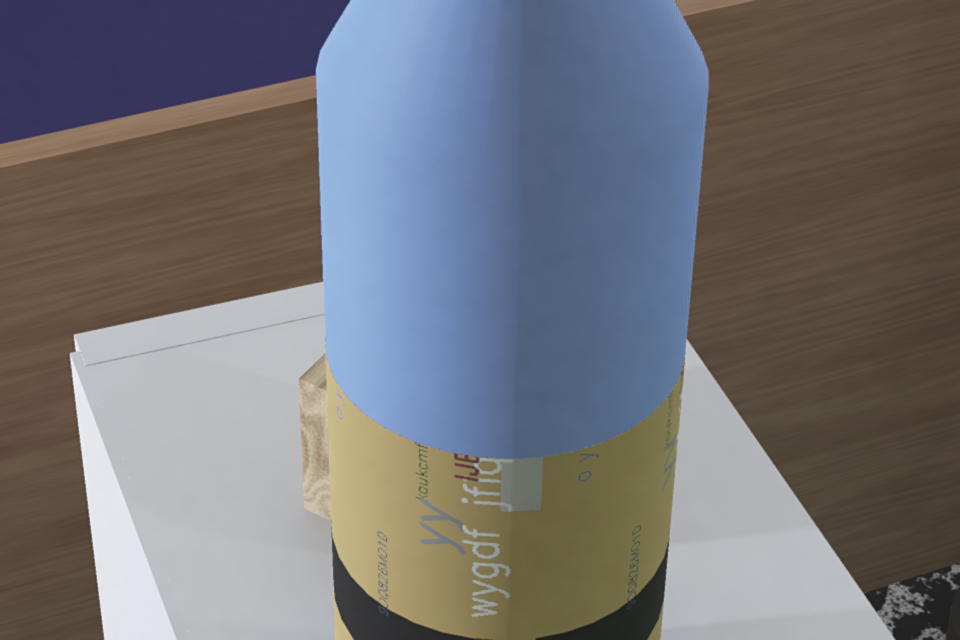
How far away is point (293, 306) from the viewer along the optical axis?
0.839 metres

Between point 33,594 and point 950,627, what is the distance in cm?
51.2

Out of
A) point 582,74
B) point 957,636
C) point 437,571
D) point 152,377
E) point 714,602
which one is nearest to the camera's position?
point 582,74

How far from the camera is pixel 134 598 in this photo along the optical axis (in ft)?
2.592

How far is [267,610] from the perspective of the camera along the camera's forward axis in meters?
0.723

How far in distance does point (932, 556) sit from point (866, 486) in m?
0.112

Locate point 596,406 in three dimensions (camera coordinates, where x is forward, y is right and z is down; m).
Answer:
(0.544, 0.027, 0.020)

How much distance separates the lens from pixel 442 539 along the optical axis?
56.6 centimetres

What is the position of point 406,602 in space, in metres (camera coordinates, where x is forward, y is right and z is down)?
(0.586, -0.018, 0.070)

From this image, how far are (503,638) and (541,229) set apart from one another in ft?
0.408

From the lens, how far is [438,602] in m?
0.580

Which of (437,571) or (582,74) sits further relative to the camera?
(437,571)

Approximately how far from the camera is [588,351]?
0.532 metres

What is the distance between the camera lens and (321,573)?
736mm

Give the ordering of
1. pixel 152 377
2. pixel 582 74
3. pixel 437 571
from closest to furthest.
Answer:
1. pixel 582 74
2. pixel 437 571
3. pixel 152 377

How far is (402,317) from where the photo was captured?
530 mm

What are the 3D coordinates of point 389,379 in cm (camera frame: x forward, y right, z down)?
(54.4, -2.1, 1.4)

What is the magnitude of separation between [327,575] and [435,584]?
163mm

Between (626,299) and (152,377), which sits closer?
(626,299)

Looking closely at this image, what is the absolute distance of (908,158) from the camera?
1.431 metres

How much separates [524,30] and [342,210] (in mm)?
65

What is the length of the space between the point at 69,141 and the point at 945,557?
2.538 ft

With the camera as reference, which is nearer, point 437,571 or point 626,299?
point 626,299
